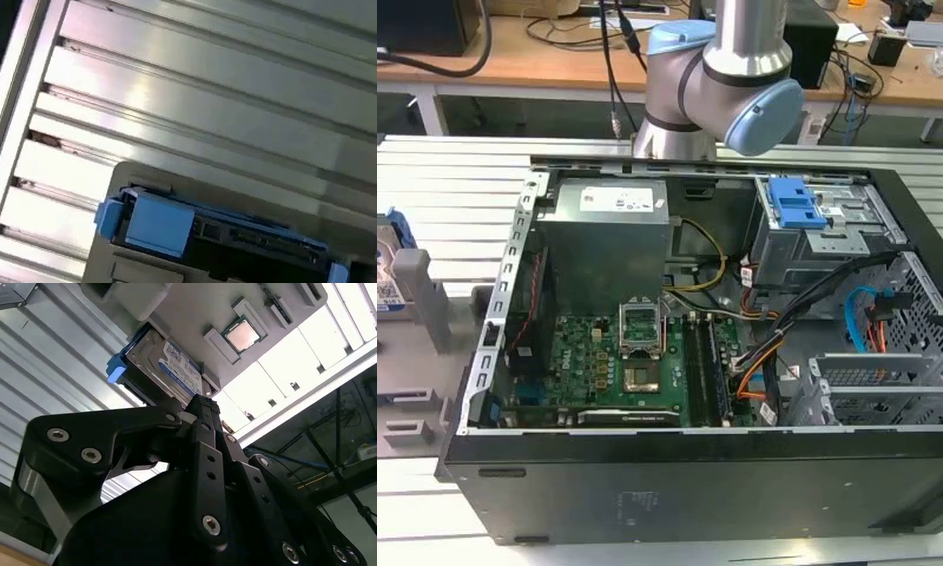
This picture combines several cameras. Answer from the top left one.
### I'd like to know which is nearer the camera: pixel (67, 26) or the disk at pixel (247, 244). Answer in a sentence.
The disk at pixel (247, 244) is closer to the camera.

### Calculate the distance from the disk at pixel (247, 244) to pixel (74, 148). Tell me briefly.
Around 20.3 cm, point to point.

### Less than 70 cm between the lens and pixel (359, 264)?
yep

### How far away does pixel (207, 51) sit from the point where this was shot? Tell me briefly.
Approximately 35.8 cm.

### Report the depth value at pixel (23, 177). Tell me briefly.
Depth: 34.3 cm.

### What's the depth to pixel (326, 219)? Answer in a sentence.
Its depth is about 34.3 cm.

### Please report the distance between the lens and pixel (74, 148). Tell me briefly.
Estimated at 35.0 cm.

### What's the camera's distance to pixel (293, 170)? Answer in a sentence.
The camera is 35.2 cm from pixel (293, 170).

